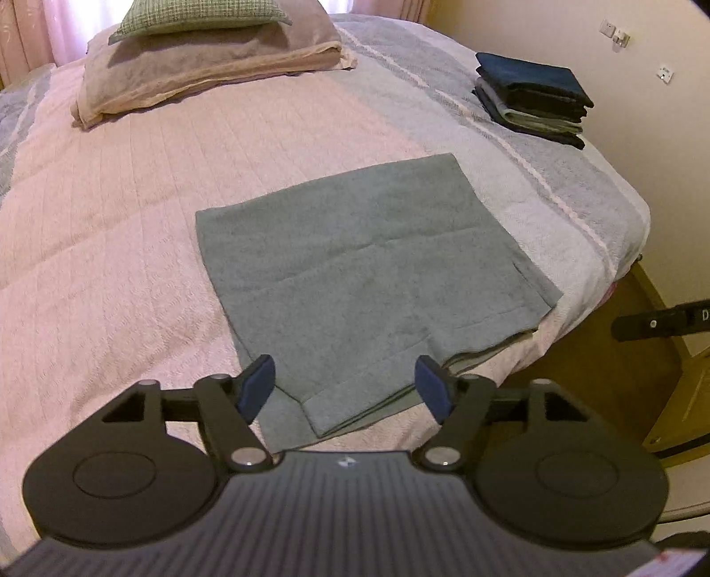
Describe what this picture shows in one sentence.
A black gripper reaches over a bed with a pink and grey cover, where a partly folded grey garment is laid out, with a stack of folded dark clothes near the edge and pillows at the far end.
If I drew a straight line from pixel 208,213 to the spot at 200,57, how long would it be?
19.6 in
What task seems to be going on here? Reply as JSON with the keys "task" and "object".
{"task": "folding laundry", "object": "grey garment"}
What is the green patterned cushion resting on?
The green patterned cushion is resting on a larger pinkish-beige pillow.
